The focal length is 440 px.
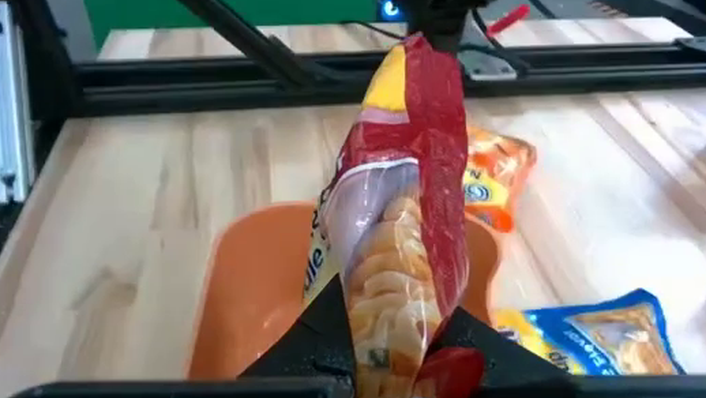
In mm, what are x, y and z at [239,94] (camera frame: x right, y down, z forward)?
(-109, -100, 423)

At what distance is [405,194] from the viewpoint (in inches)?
3.25

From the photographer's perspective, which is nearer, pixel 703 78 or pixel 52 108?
pixel 52 108

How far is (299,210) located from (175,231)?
132 mm

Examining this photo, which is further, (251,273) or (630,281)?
(630,281)

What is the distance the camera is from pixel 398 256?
7.4 cm

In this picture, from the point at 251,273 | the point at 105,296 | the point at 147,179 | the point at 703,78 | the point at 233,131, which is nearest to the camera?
the point at 251,273

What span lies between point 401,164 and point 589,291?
0.27m

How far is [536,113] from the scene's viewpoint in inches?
17.90

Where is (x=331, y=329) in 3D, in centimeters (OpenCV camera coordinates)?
(-0.4, 2.1, 7.2)

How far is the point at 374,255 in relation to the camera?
0.247ft

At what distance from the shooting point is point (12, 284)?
0.28 meters

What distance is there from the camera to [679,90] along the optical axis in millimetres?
506

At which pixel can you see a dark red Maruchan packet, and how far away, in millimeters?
(406, 231), 78 millimeters

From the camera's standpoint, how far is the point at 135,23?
125.7 cm

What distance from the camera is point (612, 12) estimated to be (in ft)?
9.12

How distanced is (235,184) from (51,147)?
0.559 feet

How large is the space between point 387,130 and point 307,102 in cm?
35.8
